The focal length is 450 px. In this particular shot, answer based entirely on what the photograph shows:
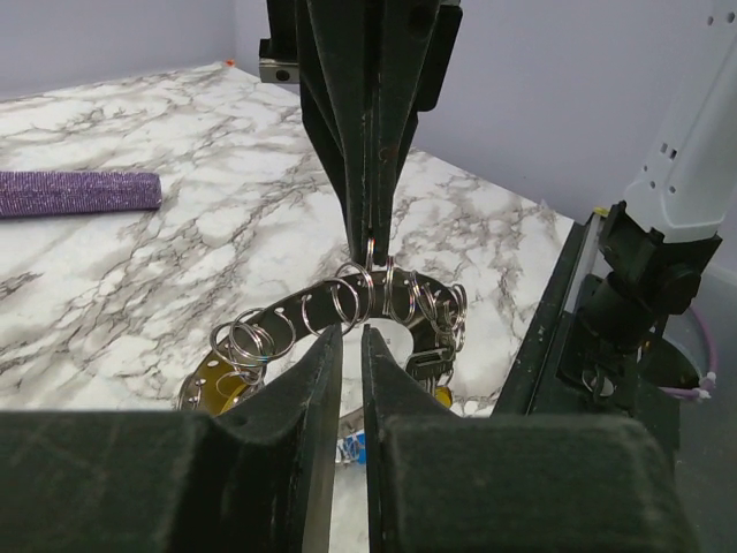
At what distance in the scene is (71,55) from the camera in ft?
2.096

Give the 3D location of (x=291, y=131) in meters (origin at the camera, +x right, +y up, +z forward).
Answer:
(-0.123, 0.232, 0.696)

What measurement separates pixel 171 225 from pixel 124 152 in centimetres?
16.2

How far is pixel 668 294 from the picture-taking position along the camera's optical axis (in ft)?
1.269

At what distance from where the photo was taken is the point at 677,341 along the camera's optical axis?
509mm

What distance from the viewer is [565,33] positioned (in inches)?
24.40

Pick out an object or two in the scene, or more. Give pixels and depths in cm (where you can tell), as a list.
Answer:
- purple microphone [75,191]: 42.4 cm
- yellow-capped key [218,386]

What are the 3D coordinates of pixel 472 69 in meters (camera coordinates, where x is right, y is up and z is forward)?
(0.157, 0.329, 0.696)

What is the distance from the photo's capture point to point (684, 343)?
1.664 ft

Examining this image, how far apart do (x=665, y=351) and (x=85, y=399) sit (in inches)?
21.63

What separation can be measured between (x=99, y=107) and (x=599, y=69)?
2.287 feet

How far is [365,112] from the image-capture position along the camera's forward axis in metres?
0.148

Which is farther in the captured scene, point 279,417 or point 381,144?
point 381,144

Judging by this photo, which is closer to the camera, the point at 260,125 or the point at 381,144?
the point at 381,144

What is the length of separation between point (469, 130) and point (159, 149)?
1.549 ft

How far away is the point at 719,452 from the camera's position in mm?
394

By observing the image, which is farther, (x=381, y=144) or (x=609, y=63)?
(x=609, y=63)

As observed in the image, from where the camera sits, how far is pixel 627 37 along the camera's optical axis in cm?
59.0
